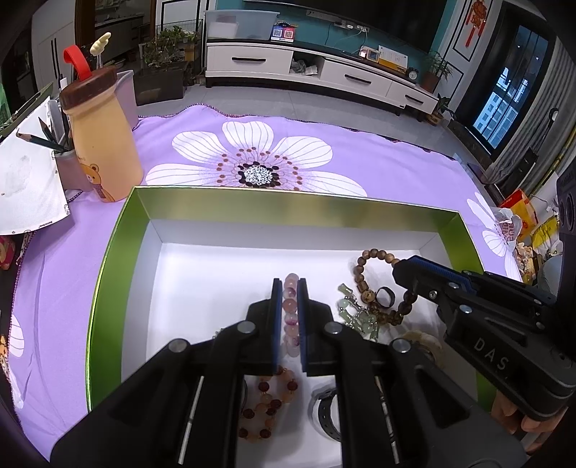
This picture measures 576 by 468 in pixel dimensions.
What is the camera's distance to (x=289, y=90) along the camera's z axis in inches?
58.17

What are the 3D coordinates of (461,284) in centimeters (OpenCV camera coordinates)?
(10.4, 3.4, 9.9)

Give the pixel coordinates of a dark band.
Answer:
[324,413]

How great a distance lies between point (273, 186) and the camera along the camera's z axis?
0.242 meters

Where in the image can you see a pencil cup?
[64,158]

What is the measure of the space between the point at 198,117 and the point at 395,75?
181.6 cm

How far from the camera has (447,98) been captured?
5.451 feet

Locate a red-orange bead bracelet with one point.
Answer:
[266, 403]

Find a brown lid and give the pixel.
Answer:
[90,88]

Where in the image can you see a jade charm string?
(355, 317)

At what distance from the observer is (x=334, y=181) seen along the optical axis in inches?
10.49

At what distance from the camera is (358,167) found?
29.5cm

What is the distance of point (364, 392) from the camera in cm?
4.7

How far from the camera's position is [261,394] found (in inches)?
4.83

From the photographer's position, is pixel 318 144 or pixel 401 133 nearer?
pixel 318 144

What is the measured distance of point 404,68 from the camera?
1.459m

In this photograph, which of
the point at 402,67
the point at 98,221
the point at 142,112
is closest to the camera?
the point at 98,221

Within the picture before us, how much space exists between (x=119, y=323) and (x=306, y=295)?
11.4cm

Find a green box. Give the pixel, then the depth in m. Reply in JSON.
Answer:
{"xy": [119, 230], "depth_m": 0.104}

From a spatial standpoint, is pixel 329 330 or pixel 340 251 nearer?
pixel 329 330

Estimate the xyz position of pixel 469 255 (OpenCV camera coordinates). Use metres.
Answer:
(0.166, 0.024, 0.150)

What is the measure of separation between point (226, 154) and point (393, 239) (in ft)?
0.711

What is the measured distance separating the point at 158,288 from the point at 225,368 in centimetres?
13.0
